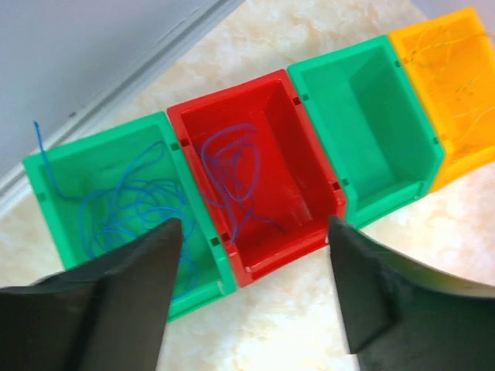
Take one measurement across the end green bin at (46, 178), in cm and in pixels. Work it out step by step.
Real size ≈ 11.8 cm
Edges: (59, 254), (201, 198)
Size in pixels = √((201 - 59)² + (254 - 198)²) = 153 px
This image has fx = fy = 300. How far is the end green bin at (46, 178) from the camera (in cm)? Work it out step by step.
Depth = focal length · real size / size in pixels = 300 · 11.8 / 153 = 23.1 cm
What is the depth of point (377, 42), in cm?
31.3
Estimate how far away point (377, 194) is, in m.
0.338
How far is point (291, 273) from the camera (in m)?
0.341
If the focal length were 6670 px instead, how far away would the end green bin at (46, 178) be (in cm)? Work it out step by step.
Depth = focal length · real size / size in pixels = 6670 · 11.8 / 153 = 514.4 cm
